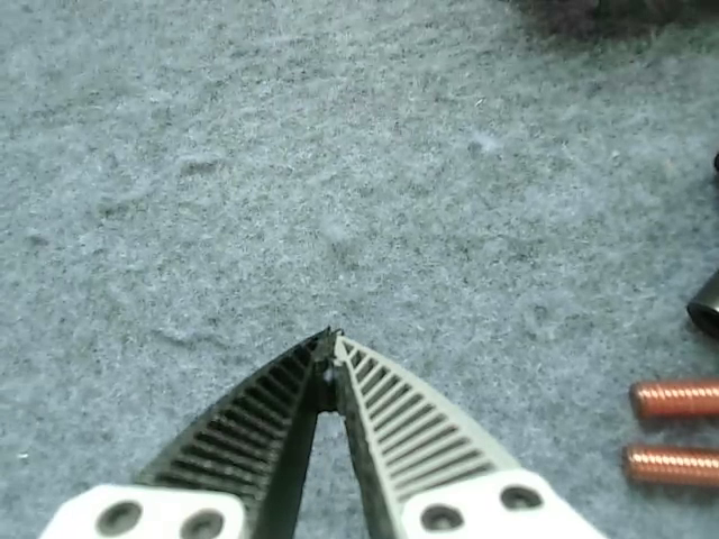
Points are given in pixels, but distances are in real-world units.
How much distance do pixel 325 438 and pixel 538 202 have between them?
3.65 inches

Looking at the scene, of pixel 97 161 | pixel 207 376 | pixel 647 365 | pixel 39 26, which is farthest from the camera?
pixel 39 26

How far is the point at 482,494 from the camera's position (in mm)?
75

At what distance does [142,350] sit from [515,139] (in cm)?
13.5

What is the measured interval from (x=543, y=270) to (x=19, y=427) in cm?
17.4

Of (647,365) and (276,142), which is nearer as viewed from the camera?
(647,365)

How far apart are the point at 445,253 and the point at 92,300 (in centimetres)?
11.8

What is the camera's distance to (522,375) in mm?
140

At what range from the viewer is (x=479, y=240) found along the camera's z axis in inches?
5.91

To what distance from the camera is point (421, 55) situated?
0.547 ft

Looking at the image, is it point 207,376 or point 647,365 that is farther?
point 207,376

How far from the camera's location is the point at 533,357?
0.460 feet

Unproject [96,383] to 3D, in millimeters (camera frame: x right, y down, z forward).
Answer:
(-85, 37, 165)

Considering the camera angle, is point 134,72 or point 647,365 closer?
point 647,365

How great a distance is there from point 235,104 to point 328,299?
77mm

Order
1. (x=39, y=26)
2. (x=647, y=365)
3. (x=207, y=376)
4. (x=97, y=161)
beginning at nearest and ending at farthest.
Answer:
1. (x=647, y=365)
2. (x=207, y=376)
3. (x=97, y=161)
4. (x=39, y=26)

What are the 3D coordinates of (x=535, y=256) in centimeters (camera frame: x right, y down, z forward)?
(5.1, -0.4, 14.6)

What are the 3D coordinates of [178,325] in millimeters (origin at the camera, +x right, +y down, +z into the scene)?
(-58, 18, 163)

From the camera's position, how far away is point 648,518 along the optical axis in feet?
0.418

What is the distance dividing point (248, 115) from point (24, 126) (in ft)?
0.302

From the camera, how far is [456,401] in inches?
5.59

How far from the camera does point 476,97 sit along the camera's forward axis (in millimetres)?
160

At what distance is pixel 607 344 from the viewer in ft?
0.451
